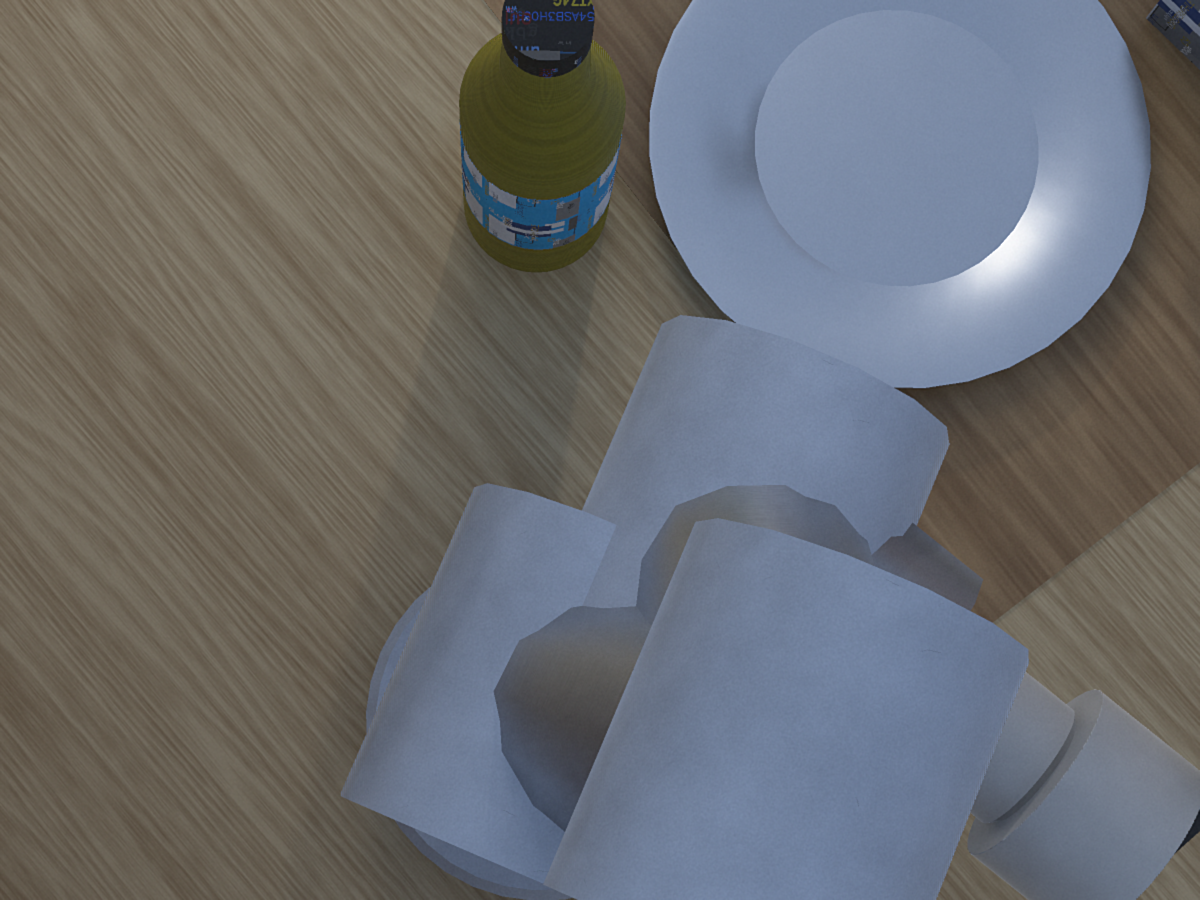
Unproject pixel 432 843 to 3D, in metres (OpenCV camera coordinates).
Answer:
(-0.064, 0.151, 0.949)

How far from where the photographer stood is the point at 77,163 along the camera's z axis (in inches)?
40.21

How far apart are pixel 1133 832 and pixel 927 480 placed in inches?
5.15

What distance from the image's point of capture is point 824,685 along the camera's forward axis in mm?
665

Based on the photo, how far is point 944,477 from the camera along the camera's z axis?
3.330 ft

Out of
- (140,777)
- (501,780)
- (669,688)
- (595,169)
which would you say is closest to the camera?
(669,688)

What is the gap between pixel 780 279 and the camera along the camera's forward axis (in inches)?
39.95

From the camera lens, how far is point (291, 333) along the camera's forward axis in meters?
1.014

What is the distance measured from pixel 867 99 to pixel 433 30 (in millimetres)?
184

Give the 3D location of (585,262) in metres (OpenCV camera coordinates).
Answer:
(-0.006, -0.077, 1.024)

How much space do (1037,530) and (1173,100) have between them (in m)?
0.194

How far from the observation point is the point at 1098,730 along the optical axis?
803mm

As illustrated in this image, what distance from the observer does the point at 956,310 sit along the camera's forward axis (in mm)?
1016

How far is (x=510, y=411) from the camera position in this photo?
1012 mm

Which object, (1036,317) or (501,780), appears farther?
(1036,317)

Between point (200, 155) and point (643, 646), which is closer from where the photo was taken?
point (643, 646)

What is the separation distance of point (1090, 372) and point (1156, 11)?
15.5 centimetres
